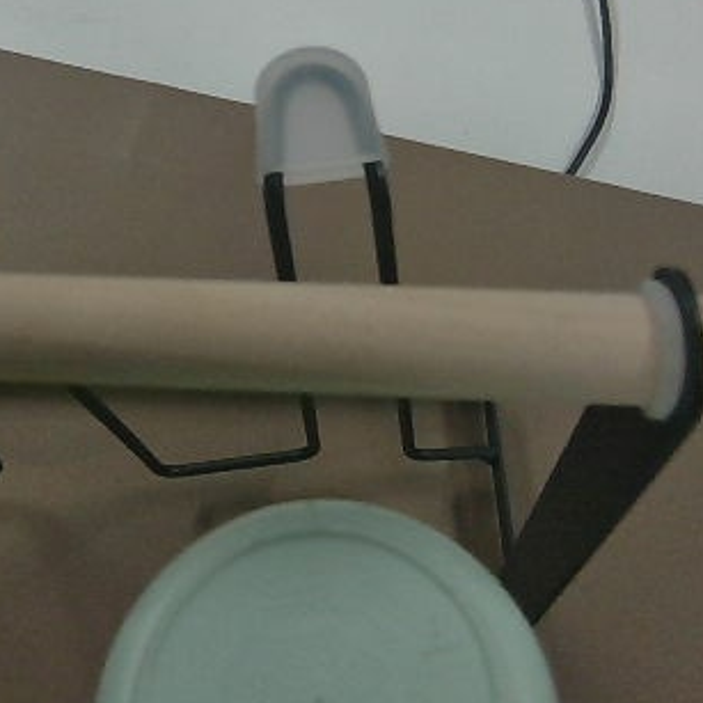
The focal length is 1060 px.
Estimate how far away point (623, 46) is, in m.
0.51
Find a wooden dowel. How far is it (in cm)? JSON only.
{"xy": [159, 330], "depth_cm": 13.4}
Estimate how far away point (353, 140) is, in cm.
17.2
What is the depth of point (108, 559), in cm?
29.1
